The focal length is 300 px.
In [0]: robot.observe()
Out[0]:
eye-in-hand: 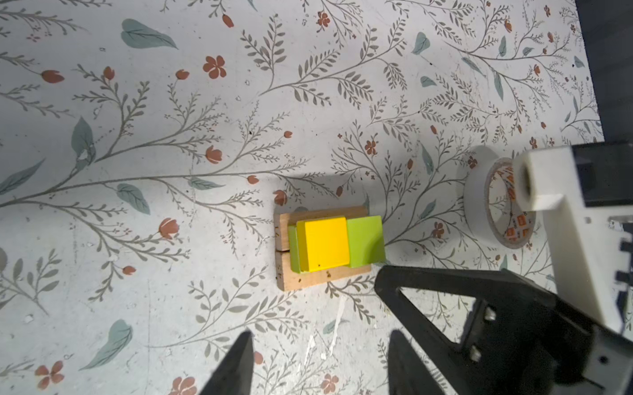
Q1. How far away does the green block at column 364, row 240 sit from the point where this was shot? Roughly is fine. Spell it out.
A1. twenty-one centimetres

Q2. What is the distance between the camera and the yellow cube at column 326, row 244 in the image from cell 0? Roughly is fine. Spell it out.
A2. nineteen centimetres

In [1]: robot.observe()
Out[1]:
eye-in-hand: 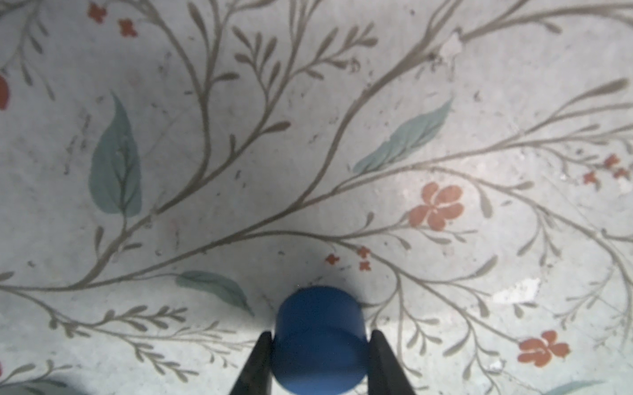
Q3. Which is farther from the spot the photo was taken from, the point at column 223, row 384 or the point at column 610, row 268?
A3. the point at column 223, row 384

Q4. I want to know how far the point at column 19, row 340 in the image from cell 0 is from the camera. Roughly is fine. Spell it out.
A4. sixteen centimetres

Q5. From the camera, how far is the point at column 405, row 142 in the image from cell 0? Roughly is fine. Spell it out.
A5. twenty-nine centimetres

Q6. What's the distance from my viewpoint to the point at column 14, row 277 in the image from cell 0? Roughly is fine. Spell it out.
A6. sixteen centimetres

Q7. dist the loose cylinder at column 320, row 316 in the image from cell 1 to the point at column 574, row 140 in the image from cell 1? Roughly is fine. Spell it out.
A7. eight centimetres

